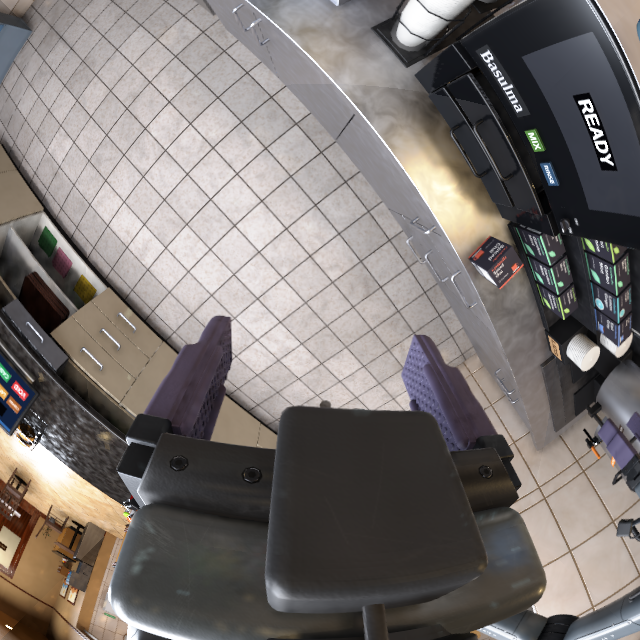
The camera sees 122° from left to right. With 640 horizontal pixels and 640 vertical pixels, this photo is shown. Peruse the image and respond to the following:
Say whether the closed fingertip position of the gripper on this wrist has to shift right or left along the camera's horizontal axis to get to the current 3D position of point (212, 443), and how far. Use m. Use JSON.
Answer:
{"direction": "left", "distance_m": 0.028}

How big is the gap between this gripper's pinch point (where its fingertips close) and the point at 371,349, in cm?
179.7

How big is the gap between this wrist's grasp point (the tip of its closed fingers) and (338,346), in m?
1.75

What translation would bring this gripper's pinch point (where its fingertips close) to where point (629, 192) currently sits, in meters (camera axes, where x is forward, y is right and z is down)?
(0.080, 0.446, -0.199)

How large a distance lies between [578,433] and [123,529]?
6.46m

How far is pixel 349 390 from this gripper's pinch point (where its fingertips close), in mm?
1986

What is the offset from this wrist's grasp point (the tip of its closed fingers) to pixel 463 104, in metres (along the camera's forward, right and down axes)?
(0.255, 0.265, -0.414)

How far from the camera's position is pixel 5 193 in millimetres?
980

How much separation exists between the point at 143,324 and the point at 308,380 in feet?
3.77

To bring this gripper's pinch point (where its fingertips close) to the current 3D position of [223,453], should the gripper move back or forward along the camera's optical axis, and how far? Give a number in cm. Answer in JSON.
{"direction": "back", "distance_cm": 9.2}

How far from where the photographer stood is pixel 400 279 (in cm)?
169.6

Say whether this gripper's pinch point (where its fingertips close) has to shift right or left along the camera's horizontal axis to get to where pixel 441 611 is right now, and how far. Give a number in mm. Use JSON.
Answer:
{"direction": "right", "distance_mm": 22}

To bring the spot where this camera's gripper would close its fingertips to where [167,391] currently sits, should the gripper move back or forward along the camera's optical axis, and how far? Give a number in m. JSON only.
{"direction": "back", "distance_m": 0.065}

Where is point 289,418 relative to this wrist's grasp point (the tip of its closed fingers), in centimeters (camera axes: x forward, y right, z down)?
(-10.6, -0.6, 0.3)

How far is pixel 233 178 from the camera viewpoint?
1.41m

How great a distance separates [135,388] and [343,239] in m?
1.37

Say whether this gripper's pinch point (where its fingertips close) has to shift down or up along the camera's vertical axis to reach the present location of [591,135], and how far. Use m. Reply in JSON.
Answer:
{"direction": "up", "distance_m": 0.273}

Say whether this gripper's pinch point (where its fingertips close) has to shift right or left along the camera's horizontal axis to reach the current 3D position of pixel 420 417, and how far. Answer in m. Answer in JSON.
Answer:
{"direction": "right", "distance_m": 0.019}

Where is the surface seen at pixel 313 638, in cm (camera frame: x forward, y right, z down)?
(3.0, -0.1, 5.3)

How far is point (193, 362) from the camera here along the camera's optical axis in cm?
10.9
